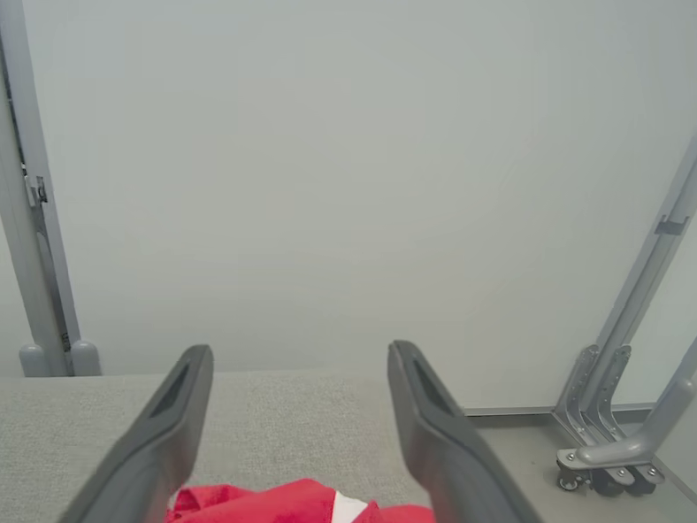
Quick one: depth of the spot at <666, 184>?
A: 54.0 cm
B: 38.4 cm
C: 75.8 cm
C
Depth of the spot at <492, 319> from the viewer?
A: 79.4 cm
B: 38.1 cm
A
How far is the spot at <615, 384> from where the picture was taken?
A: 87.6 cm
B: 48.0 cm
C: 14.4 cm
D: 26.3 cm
A
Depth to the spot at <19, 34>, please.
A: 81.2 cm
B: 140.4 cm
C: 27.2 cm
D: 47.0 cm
D
